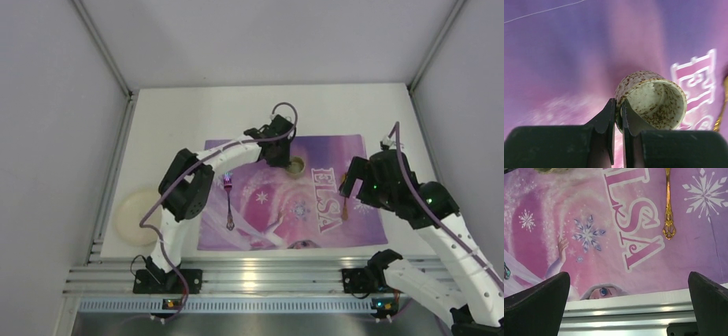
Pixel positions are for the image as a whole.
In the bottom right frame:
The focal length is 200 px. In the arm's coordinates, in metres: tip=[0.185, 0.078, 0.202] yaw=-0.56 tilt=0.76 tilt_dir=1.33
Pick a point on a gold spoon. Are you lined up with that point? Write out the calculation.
Gold spoon: at (667, 184)
Going straight down, the gripper lands at: (662, 242)
Error right in the picture ≈ 0.006 m
Error up in the picture ≈ 0.091 m
Picture right, in the arm's axes = (cos(yaw), sin(yaw)) = (cos(-0.56), sin(-0.56)) = (0.847, -0.531)
Picture up, in the arm's axes = (-sin(yaw), cos(yaw)) = (0.531, 0.847)
Move = error right * picture right + error up * picture up = 0.006 * (0.847, -0.531) + 0.091 * (0.531, 0.847) = (0.053, 0.074) m
Target = tip + move = (0.185, 0.078) + (0.053, 0.074) = (0.238, 0.152) m
Distance to move = sqrt(0.053^2 + 0.074^2) = 0.091 m
Lined up (within 0.02 m)? 0.091 >= 0.02, so no
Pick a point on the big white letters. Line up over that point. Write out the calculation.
Big white letters: at (634, 210)
Going straight down, the gripper lands at: (662, 242)
Error right in the picture ≈ -0.046 m
Error up in the picture ≈ 0.053 m
Picture right, in the arm's axes = (cos(yaw), sin(yaw)) = (cos(-0.56), sin(-0.56)) = (0.847, -0.531)
Picture up, in the arm's axes = (-sin(yaw), cos(yaw)) = (0.531, 0.847)
Move = error right * picture right + error up * picture up = -0.046 * (0.847, -0.531) + 0.053 * (0.531, 0.847) = (-0.011, 0.069) m
Target = tip + move = (0.185, 0.078) + (-0.011, 0.069) = (0.174, 0.147) m
Distance to move = sqrt((-0.011)^2 + 0.069^2) = 0.070 m
Lined up already (within 0.02 m)? 0.070 >= 0.02, so no
